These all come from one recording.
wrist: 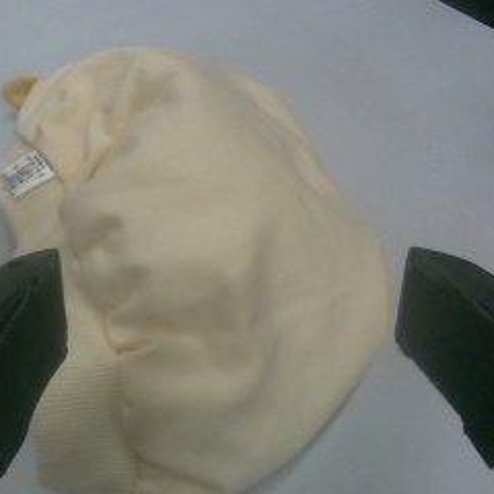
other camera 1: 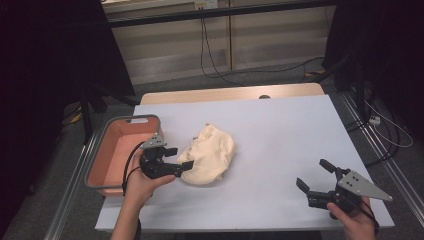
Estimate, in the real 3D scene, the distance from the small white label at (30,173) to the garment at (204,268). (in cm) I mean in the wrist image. 10.4
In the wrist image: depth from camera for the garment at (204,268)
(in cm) 13.3
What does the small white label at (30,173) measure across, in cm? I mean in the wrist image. 2.0
